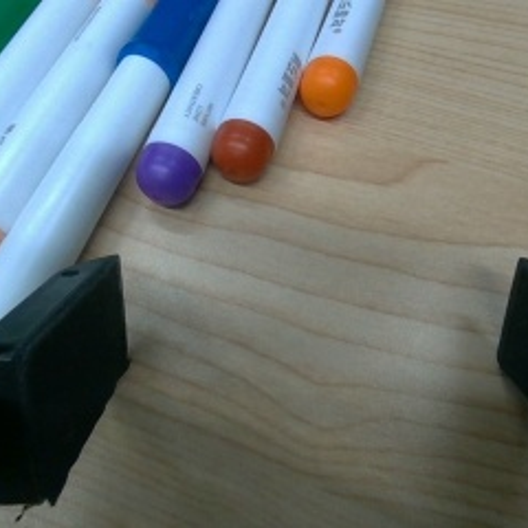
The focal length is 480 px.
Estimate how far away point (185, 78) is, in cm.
12.2
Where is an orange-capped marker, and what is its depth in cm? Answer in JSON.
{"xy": [333, 73], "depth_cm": 12.2}
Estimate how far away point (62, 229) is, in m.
0.102
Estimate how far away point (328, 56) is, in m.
0.124
